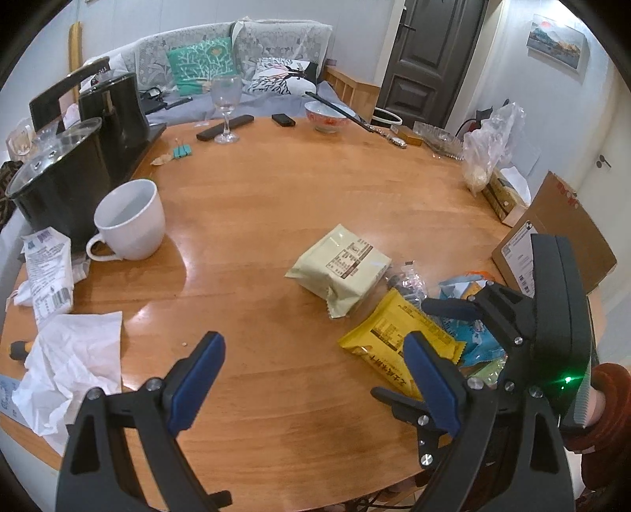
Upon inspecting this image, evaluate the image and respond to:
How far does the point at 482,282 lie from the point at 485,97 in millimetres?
2417

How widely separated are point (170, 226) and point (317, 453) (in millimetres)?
292

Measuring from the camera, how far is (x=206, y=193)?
0.306 meters

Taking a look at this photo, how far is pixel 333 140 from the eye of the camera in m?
0.471

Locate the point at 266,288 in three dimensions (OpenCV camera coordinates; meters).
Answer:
(-0.047, 0.022, 0.233)

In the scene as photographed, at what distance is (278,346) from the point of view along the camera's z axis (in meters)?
0.200

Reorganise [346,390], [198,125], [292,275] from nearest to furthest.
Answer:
[346,390]
[292,275]
[198,125]

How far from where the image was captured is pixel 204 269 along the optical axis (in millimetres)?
235

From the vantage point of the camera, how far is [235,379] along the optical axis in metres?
0.176

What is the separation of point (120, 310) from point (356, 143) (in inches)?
20.69

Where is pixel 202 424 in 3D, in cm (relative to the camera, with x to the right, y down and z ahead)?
(-8.9, 12.6, 14.6)

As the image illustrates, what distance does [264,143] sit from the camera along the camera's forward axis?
0.419 meters

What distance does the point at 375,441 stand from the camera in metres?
0.158

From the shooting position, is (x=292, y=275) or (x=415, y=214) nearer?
(x=292, y=275)

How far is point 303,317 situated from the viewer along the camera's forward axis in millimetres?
221

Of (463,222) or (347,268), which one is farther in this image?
(463,222)

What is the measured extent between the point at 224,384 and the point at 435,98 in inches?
103.39

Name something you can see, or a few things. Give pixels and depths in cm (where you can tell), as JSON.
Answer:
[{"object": "yellow packet", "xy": [391, 339], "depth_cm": 19.6}, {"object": "bowl", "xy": [327, 116], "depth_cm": 43.0}, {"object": "black pot", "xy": [59, 177]}, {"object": "wine glass", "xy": [226, 106]}, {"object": "round wooden table", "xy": [256, 197], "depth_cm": 31.5}, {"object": "plastic bag", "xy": [489, 150], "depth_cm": 36.2}]
